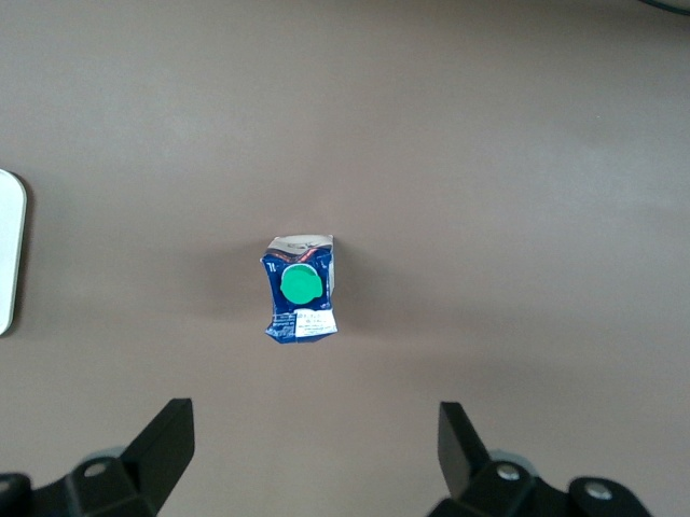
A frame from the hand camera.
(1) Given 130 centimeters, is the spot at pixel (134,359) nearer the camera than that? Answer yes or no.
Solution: Yes.
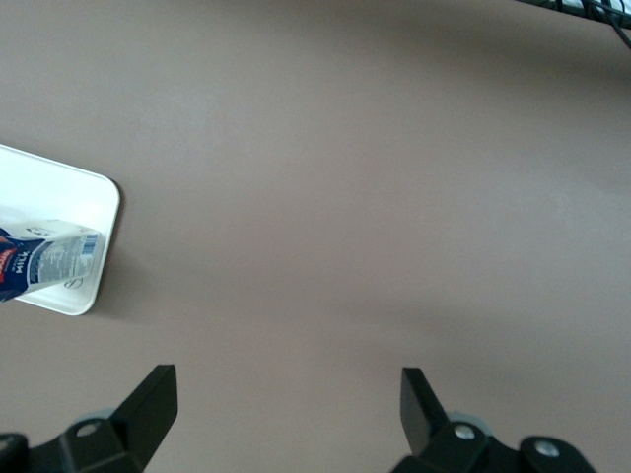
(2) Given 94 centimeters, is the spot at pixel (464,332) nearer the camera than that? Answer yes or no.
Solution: Yes.
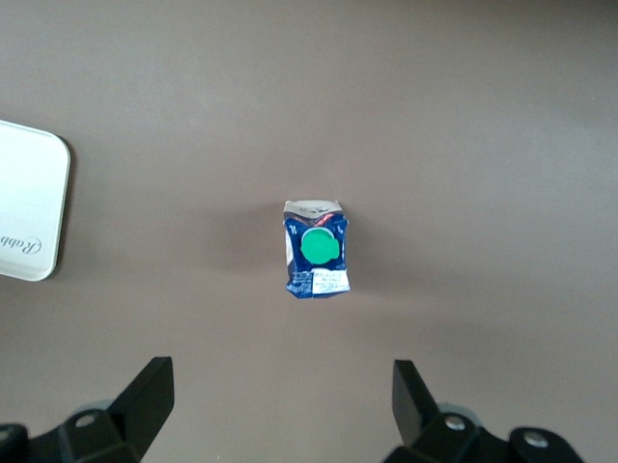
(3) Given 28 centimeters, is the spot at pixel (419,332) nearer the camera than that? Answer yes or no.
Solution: No.
